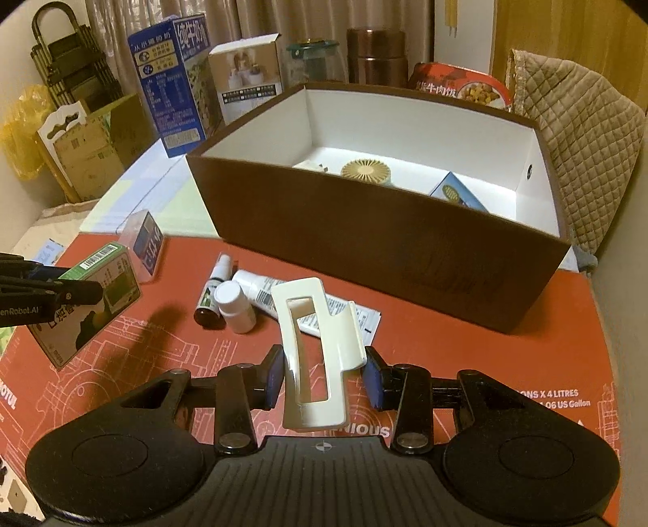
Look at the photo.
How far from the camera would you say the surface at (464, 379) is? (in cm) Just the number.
8.2
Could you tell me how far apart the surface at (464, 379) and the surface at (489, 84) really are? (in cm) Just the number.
54.3
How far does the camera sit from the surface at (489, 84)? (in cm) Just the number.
38.9
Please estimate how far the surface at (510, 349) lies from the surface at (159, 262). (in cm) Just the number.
40.4
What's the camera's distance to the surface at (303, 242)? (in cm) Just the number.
28.2
